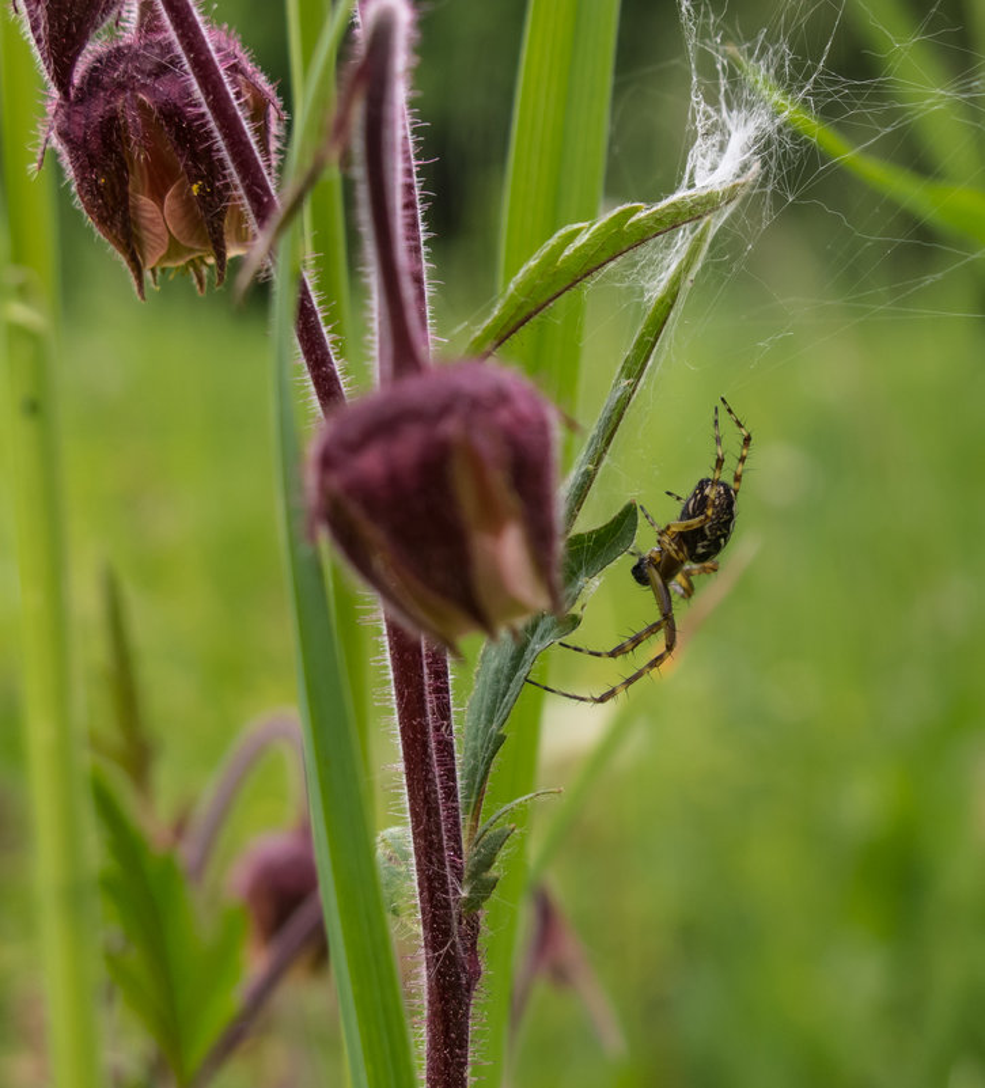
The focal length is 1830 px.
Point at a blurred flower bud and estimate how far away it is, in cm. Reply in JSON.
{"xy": [446, 497], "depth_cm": 9.1}
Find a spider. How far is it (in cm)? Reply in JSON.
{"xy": [677, 560], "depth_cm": 14.1}
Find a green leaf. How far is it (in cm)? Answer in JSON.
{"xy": [525, 652], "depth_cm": 10.7}
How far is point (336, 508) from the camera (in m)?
0.09
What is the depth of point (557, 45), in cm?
12.1
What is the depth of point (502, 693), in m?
0.11
